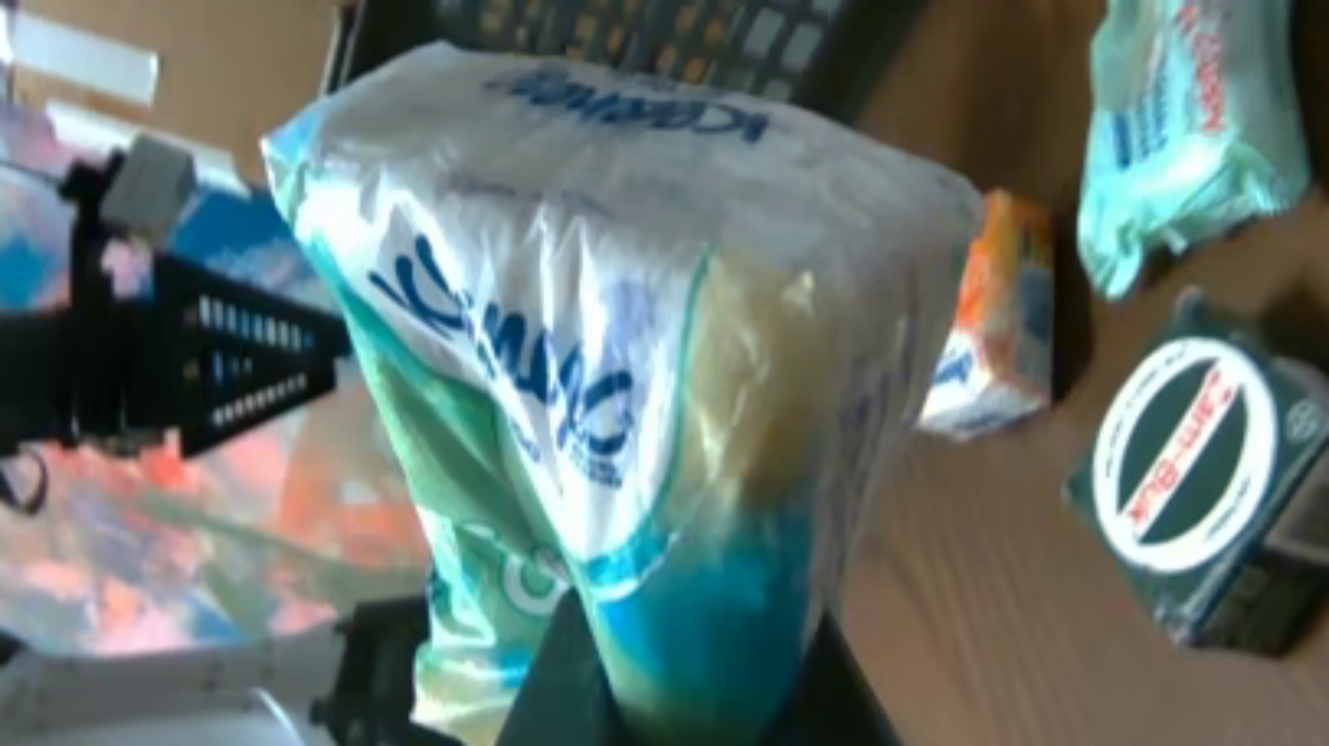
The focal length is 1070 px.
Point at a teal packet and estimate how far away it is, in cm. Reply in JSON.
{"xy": [1199, 165], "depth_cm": 27.4}
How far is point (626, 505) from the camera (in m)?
0.07
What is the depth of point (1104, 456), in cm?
27.3
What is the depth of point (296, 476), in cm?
118.2
